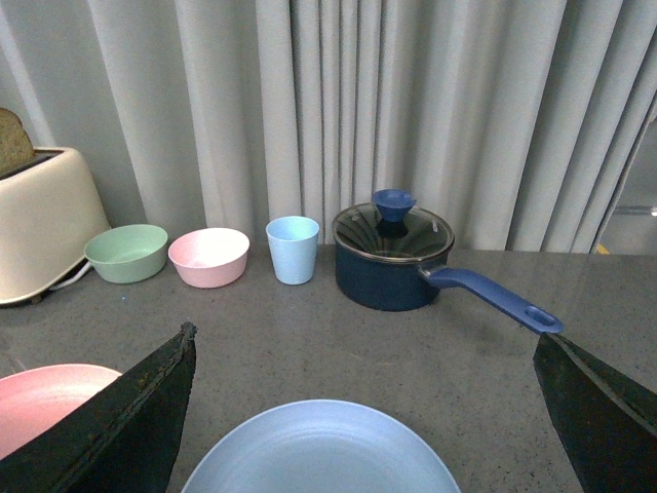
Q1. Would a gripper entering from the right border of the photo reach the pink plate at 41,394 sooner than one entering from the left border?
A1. no

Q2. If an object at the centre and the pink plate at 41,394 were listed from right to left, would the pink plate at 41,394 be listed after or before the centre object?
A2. after

